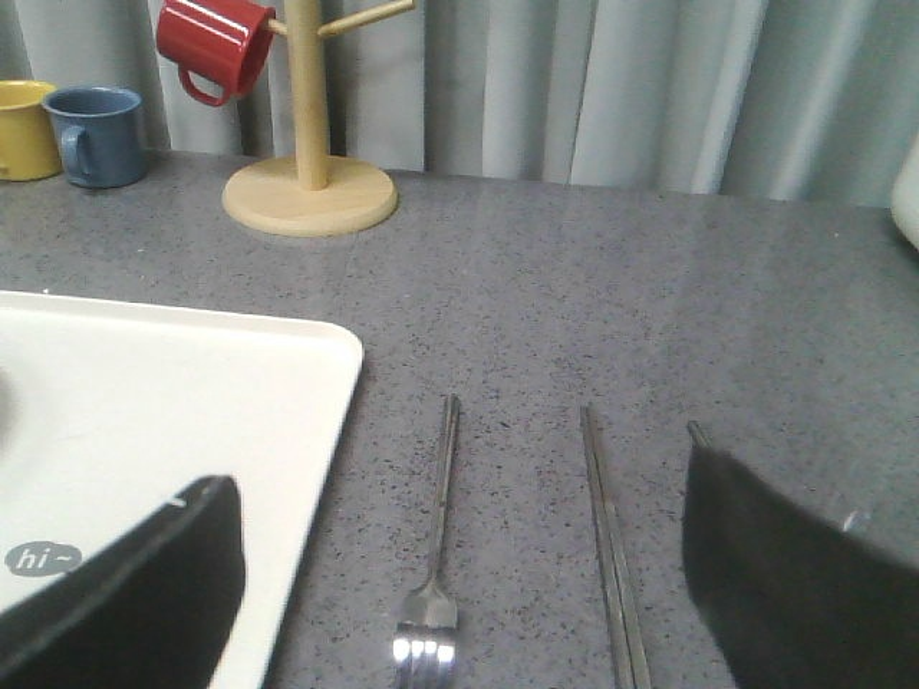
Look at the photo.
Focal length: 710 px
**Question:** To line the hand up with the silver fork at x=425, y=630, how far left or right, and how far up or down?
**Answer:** Left 2 centimetres, down 15 centimetres.

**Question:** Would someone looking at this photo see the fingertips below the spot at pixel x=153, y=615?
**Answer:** No.

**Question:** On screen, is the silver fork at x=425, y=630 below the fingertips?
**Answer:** Yes.

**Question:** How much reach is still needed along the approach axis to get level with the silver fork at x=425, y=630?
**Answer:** 13 centimetres.

